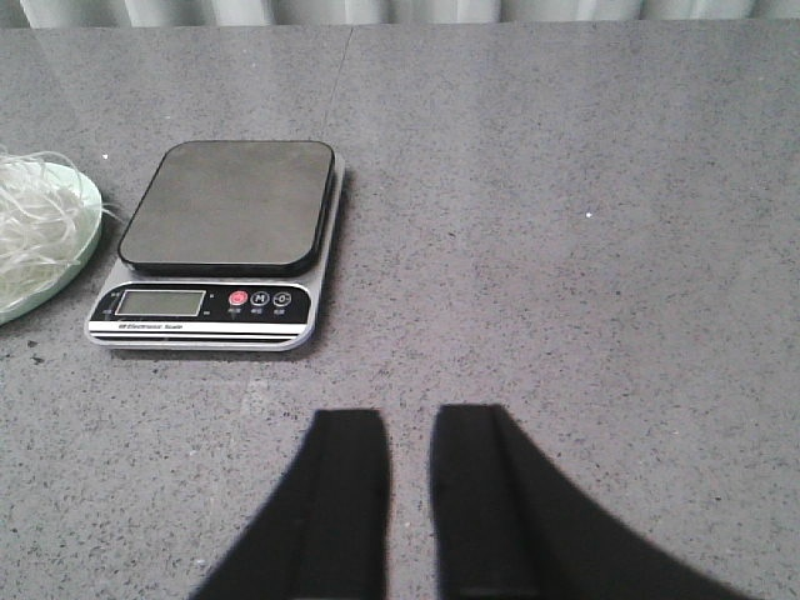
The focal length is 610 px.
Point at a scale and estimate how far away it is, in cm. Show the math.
Position in the image: (220, 265)
Edges: (119, 244), (329, 246)
Span in pixels = √((329 - 119)² + (246 - 244)²) = 210 px
Actual span ≈ 14.3 cm
Distance = focal length · actual span / span in pixels = 610 · 14.3 / 210 = 41.5 cm
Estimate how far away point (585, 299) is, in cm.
42.0
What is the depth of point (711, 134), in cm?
54.2
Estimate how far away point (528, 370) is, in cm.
38.2
